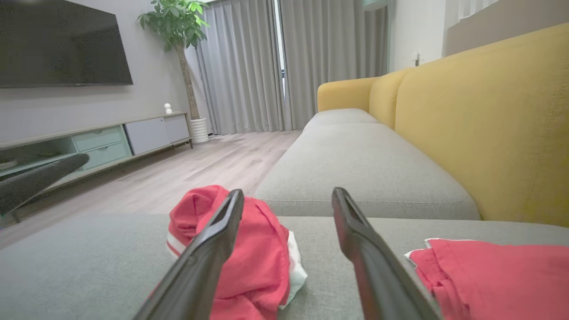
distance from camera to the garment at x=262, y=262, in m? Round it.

0.23 m.

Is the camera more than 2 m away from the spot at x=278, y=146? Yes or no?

Yes.

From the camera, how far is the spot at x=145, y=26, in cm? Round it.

265 cm.

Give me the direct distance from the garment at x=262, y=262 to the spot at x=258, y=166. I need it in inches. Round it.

70 in.

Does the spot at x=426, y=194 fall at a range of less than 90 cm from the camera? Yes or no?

Yes.

